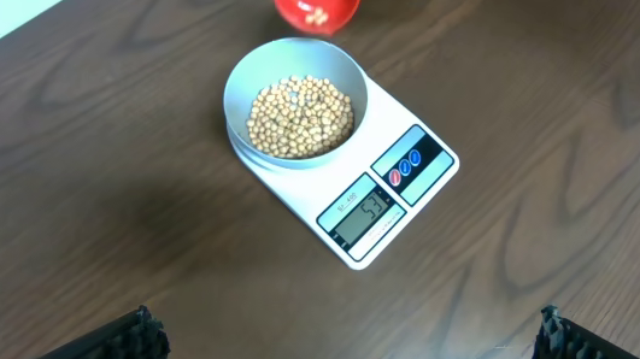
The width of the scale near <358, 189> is 21 centimetres.
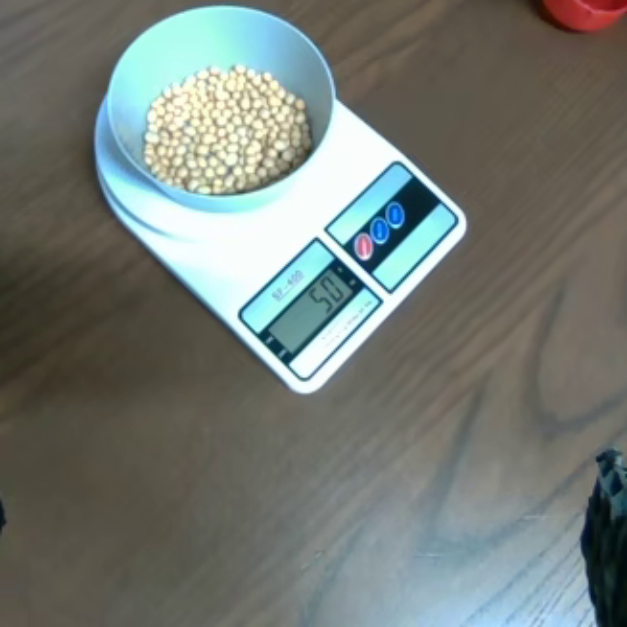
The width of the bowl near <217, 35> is 12 centimetres.
